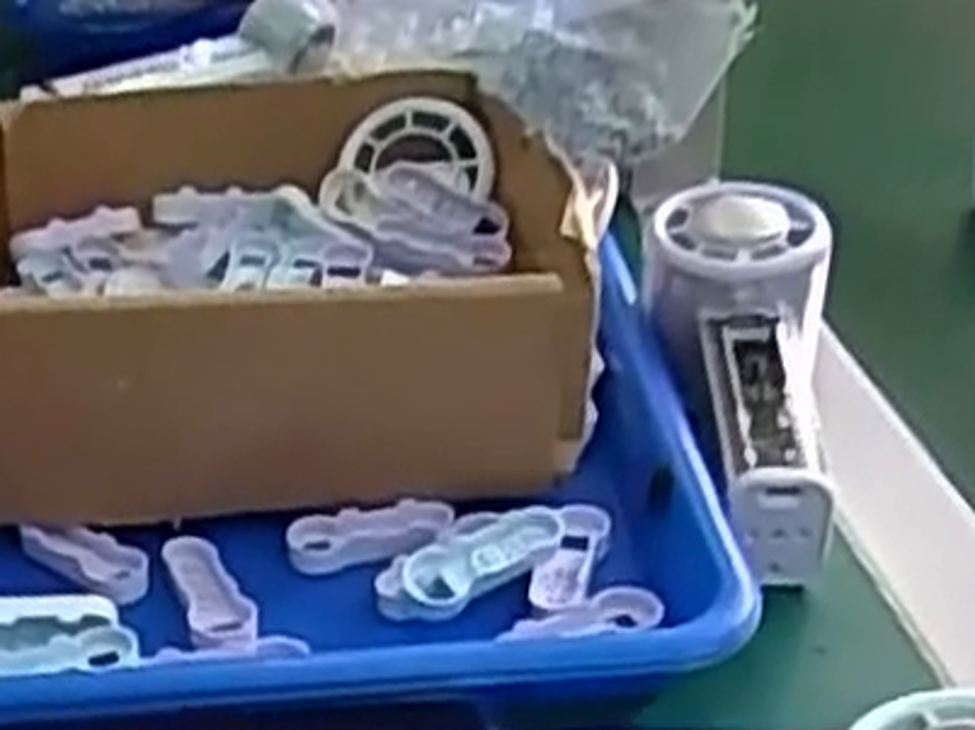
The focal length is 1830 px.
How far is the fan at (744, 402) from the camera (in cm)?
56.9
